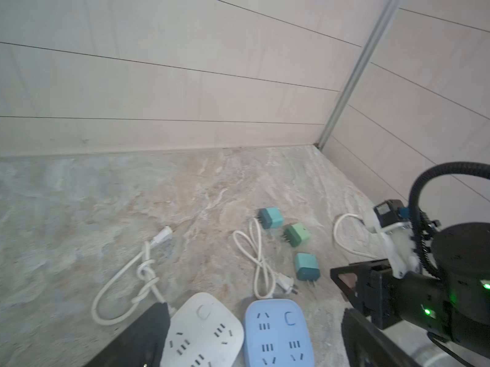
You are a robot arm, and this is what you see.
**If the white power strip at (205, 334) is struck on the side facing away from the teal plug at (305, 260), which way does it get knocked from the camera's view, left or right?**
Right

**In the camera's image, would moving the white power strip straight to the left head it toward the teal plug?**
No

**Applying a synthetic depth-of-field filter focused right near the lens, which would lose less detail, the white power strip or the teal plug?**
The white power strip

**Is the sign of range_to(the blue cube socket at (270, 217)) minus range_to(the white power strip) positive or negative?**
Positive

